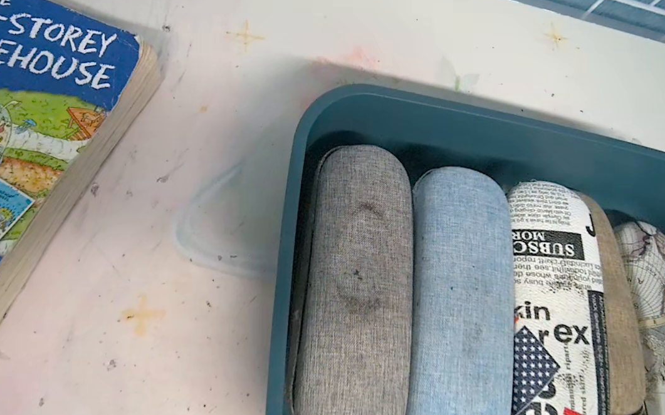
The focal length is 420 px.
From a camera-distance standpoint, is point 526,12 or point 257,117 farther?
point 526,12

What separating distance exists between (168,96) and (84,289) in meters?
0.14

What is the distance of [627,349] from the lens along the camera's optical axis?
0.954ft

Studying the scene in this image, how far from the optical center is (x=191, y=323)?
0.883 feet

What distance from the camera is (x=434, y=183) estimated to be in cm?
25.6

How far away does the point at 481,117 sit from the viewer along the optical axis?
0.29 metres

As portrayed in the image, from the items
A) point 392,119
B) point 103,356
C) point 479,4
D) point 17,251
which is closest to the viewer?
point 17,251

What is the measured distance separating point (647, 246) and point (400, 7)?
0.28 m

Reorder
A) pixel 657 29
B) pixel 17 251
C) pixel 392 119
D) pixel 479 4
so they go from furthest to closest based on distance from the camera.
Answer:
pixel 657 29, pixel 479 4, pixel 392 119, pixel 17 251

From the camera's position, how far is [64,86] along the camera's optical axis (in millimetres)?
263

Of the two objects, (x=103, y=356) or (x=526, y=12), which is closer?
(x=103, y=356)

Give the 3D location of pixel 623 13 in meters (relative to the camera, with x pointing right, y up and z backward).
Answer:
(0.351, 0.219, -0.493)

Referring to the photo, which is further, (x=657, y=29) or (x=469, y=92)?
(x=657, y=29)

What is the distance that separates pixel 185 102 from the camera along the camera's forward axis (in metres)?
0.31

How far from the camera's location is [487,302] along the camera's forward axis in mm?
234

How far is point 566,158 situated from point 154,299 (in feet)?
1.02

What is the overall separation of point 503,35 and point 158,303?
0.39m

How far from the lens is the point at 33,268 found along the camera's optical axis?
0.26 metres

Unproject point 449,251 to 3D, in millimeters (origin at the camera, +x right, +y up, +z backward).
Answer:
(66, -24, -239)

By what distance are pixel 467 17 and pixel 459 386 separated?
0.34 metres

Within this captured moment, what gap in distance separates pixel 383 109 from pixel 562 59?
0.27m

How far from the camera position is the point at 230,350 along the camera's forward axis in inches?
10.62

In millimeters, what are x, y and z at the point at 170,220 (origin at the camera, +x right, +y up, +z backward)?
(-108, -8, -285)
